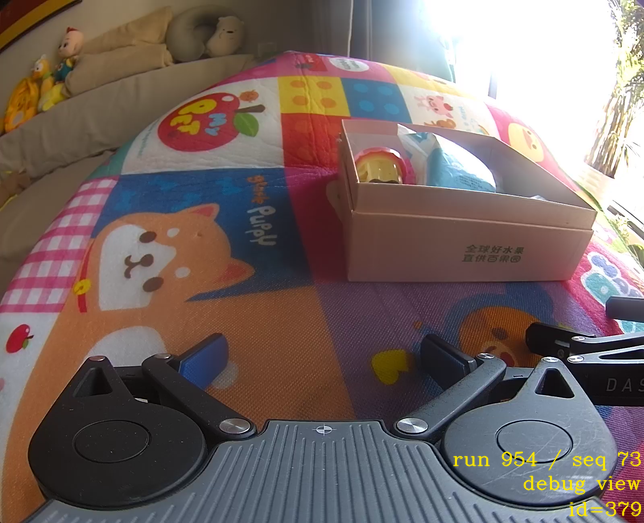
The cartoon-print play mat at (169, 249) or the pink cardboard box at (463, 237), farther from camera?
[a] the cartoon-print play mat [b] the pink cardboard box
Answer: [a] the cartoon-print play mat
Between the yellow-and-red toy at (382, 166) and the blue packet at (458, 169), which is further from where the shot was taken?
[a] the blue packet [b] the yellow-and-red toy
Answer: [b] the yellow-and-red toy
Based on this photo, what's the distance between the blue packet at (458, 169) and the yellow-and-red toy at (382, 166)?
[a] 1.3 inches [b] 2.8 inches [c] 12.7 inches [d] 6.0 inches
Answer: [b] 2.8 inches
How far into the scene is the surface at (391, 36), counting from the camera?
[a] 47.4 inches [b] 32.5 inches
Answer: [b] 32.5 inches
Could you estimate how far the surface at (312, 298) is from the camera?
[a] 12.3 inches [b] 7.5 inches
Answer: [b] 7.5 inches
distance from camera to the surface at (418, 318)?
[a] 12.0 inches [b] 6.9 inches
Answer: [b] 6.9 inches
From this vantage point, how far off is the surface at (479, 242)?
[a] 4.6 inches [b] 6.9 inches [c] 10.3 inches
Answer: [b] 6.9 inches
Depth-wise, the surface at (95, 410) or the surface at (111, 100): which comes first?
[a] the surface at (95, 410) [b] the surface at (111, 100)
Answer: [a] the surface at (95, 410)
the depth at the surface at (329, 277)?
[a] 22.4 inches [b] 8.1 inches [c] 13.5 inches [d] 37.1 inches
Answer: [b] 8.1 inches
